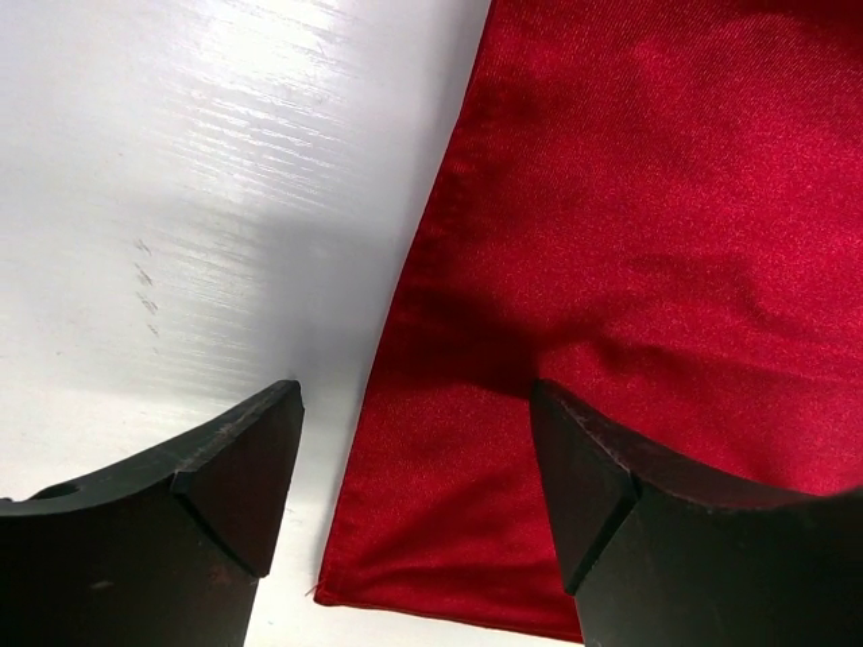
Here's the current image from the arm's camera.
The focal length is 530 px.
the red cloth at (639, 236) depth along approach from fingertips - 0.9 inches
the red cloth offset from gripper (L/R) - 2.3 inches right
